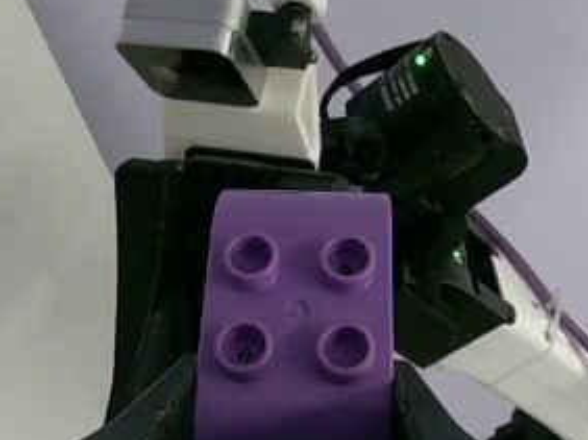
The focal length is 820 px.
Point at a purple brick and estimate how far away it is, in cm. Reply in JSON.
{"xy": [292, 424], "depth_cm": 12.4}
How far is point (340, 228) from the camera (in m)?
0.14
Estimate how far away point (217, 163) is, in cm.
28.7
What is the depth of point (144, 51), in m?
0.26
